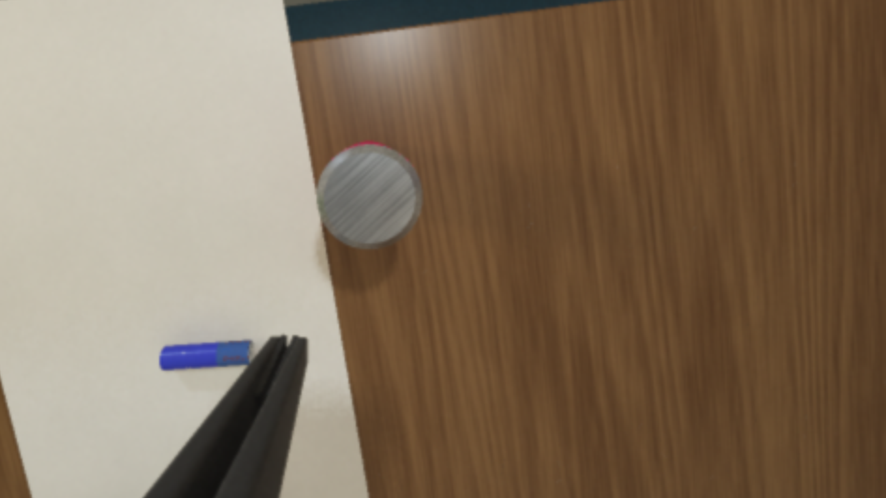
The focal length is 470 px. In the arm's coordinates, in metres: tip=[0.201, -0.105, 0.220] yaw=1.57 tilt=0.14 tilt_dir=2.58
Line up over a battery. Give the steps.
Battery: pixel (206, 354)
Going straight down, the gripper lands at: (333, 229)
Gap right in the image ≈ -0.100 m
Gap up in the image ≈ -0.119 m
Image right, in the arm's axes = (cos(yaw), sin(yaw)) = (cos(1.57), sin(1.57)) = (0.001, 1.000)
Image up, in the arm's axes = (-sin(yaw), cos(yaw)) = (-1.000, 0.001)
Move = gap right × image right + gap up × image up = -0.100 × (0.001, 1.000) + (-0.119) × (-1.000, 0.001) = (0.119, -0.100) m
Goal = tip + move = (0.201, -0.105) + (0.119, -0.100) = (0.320, -0.205) m
Length of the move = √(0.119² + (-0.100)²) = 0.155 m
Lined up to begin with (within 0.02 m)? 0.155 ≥ 0.02, so no
